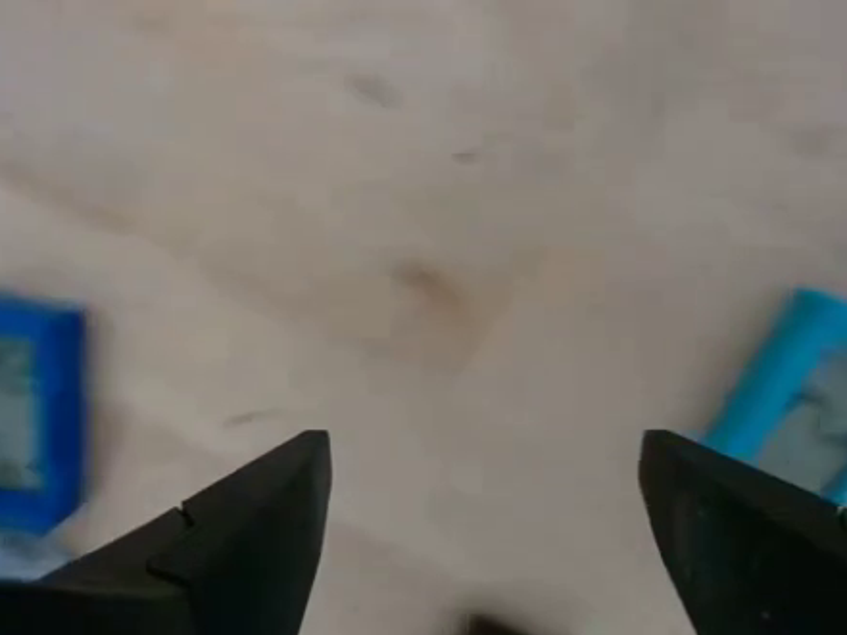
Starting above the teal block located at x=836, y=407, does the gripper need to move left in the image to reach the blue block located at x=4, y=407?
yes
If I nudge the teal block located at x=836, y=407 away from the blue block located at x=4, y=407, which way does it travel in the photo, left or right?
right
